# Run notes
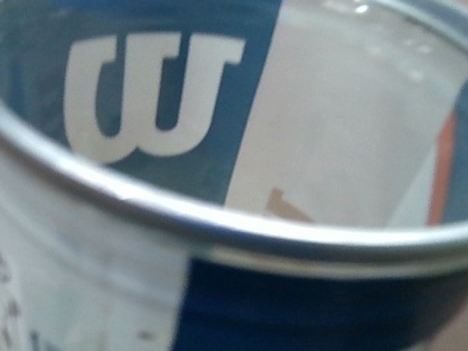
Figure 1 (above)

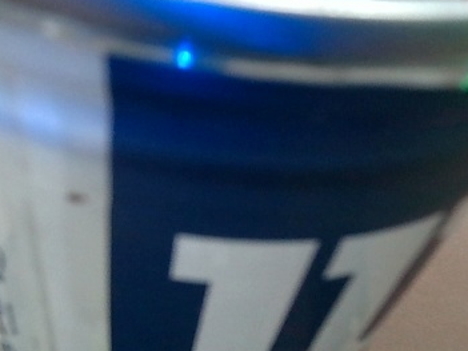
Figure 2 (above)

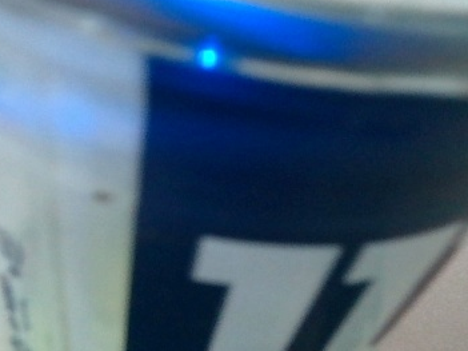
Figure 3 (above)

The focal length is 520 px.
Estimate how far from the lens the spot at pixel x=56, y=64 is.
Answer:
6.3 centimetres
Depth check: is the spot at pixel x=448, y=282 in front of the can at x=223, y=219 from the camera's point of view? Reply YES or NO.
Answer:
NO
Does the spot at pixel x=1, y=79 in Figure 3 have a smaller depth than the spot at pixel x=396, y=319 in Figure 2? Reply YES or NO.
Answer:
YES
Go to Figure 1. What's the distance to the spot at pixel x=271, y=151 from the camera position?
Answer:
15.1 centimetres
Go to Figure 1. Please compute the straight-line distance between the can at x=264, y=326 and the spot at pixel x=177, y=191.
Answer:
8.6 centimetres
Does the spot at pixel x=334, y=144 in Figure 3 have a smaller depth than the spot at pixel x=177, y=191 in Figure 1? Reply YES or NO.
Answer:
YES
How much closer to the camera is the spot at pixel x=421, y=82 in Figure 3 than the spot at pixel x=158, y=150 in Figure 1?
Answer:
7.2 centimetres
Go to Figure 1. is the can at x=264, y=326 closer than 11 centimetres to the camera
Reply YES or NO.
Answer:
YES
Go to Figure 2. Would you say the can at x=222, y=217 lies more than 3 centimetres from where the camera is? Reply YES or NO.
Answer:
YES
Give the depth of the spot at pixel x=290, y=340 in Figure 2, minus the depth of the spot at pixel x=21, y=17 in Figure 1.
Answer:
-4.6 centimetres
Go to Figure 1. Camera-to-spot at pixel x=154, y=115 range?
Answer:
14.1 centimetres
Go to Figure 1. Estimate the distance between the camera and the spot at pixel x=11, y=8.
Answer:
10.4 centimetres
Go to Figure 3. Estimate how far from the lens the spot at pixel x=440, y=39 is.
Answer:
8.1 centimetres
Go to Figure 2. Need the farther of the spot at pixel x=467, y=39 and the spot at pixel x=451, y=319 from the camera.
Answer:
The spot at pixel x=451, y=319
